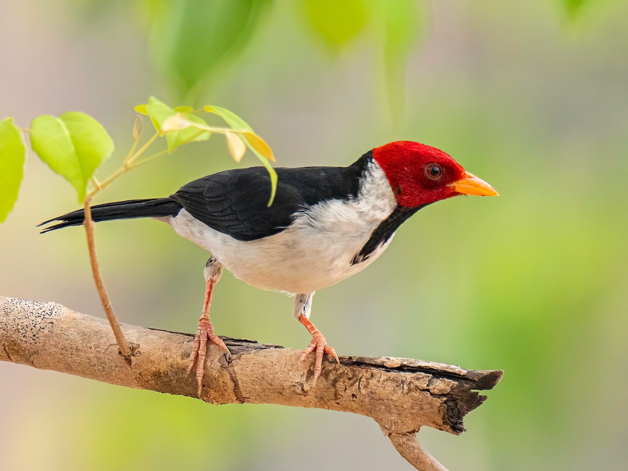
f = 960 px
Operator: How long does the bird measure from end to end, in m?
Robot: 0.168
Operator: distance camera the thin stem near [101, 283]
Give it in m.
Robot: 0.293
